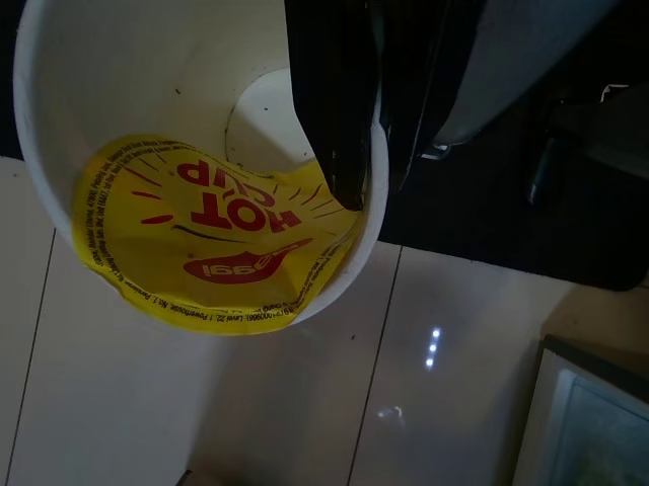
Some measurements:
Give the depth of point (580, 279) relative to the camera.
64.9 centimeters
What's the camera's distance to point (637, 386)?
44.2 centimeters
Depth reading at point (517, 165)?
63.5 centimeters
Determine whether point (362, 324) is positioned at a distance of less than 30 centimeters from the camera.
no
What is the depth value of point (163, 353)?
67.7 centimeters
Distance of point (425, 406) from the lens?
67.5 centimeters
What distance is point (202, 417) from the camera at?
68.4 centimeters
